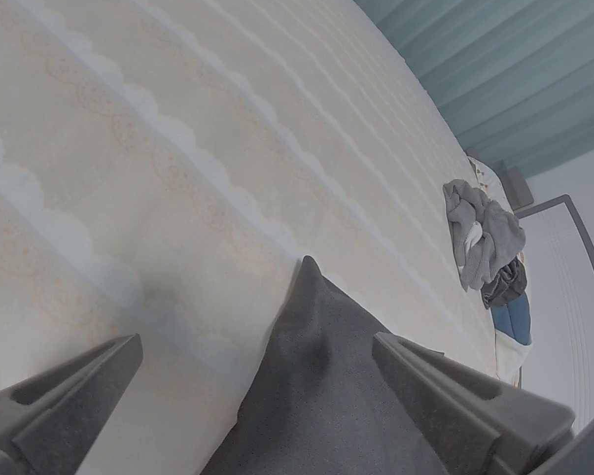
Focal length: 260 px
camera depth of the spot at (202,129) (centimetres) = 14
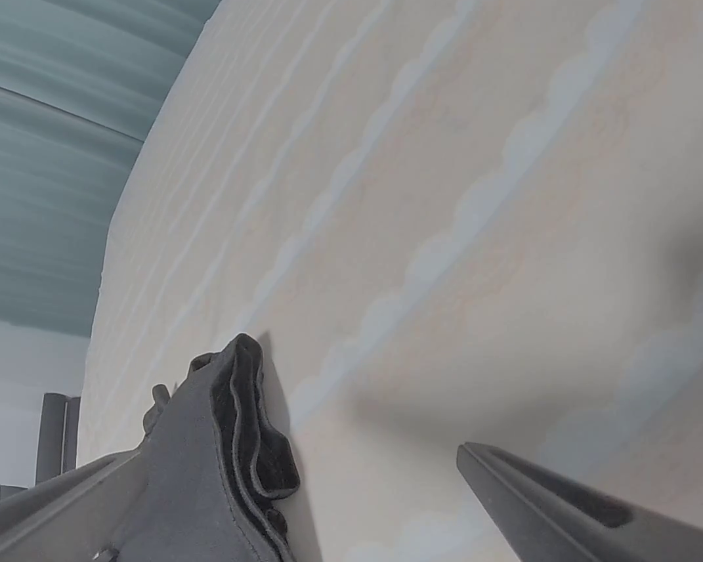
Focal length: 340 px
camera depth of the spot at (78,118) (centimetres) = 108
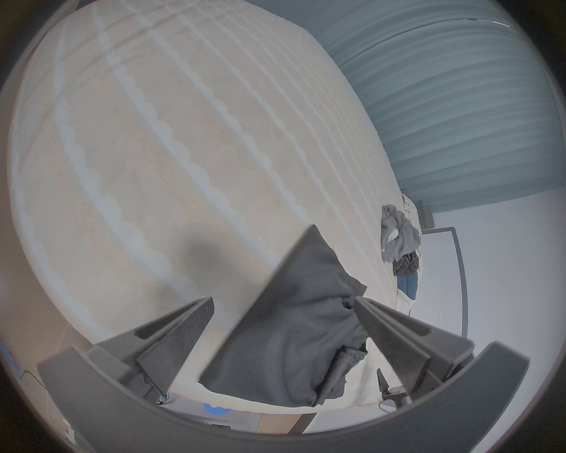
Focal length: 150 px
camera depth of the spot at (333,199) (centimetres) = 27
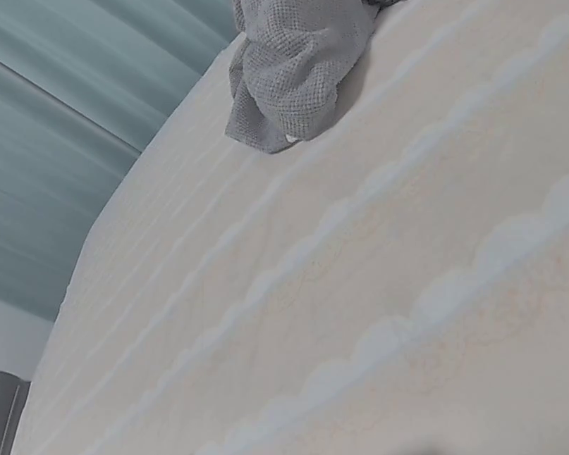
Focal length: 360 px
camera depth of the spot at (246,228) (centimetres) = 26
